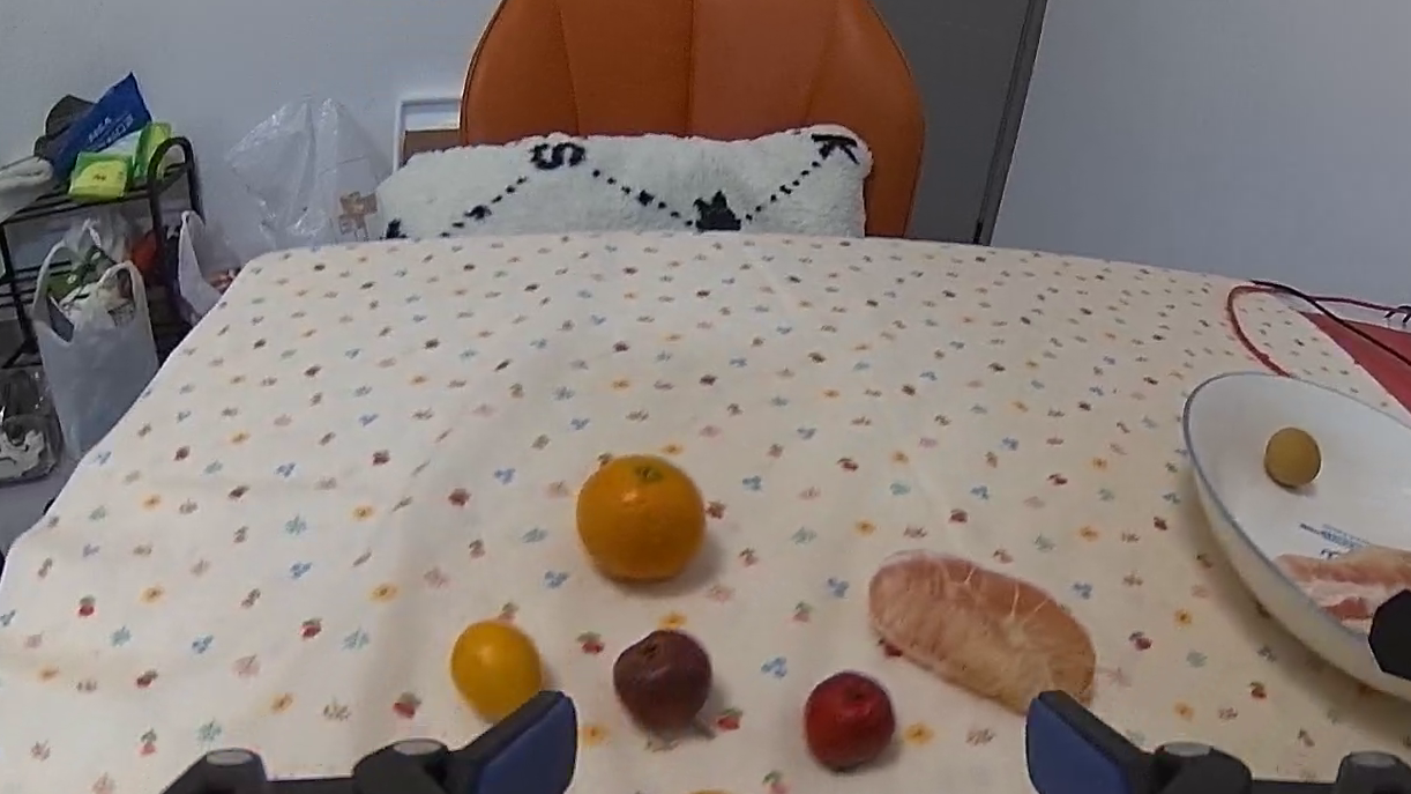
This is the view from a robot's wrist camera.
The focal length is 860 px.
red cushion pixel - Red cushion not found
orange chair (x, y) - (694, 65)
white cushion (x, y) - (632, 186)
